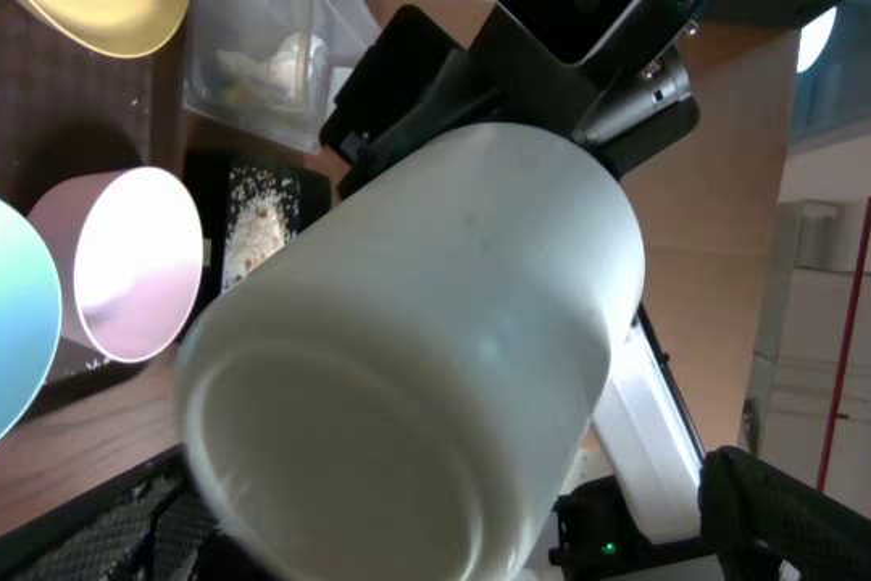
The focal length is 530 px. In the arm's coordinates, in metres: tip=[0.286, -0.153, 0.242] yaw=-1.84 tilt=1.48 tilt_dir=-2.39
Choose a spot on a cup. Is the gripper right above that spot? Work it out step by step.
Cup: pixel (113, 218)
Where the gripper would land: left of the image
Gap right in the image ~ 0.171 m
Gap up in the image ~ -0.160 m
Image right, in the arm's axes = (cos(yaw), sin(yaw)) = (cos(-1.84), sin(-1.84)) = (-0.266, -0.964)
Image up, in the arm's axes = (-sin(yaw), cos(yaw)) = (0.964, -0.266)
Move = gap right * image right + gap up * image up = 0.171 * (-0.266, -0.964) + (-0.160) * (0.964, -0.266) = (-0.200, -0.122) m
Goal = tip + move = (0.286, -0.153) + (-0.200, -0.122) = (0.086, -0.275) m
Distance to move = sqrt((-0.200)**2 + (-0.122)**2) = 0.234 m
Lined up (within 0.02 m)? 0.234 >= 0.02, so no
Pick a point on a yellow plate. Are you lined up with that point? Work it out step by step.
Yellow plate: pixel (125, 29)
Where the gripper would land: left of the image
Gap right in the image ~ 0.272 m
Gap up in the image ~ -0.093 m
Image right, in the arm's axes = (cos(yaw), sin(yaw)) = (cos(-1.84), sin(-1.84)) = (-0.266, -0.964)
Image up, in the arm's axes = (-sin(yaw), cos(yaw)) = (0.964, -0.266)
Move = gap right * image right + gap up * image up = 0.272 * (-0.266, -0.964) + (-0.093) * (0.964, -0.266) = (-0.162, -0.237) m
Goal = tip + move = (0.286, -0.153) + (-0.162, -0.237) = (0.124, -0.390) m
Distance to move = sqrt((-0.162)**2 + (-0.237)**2) = 0.287 m
Lined up (within 0.02 m)? 0.287 >= 0.02, so no
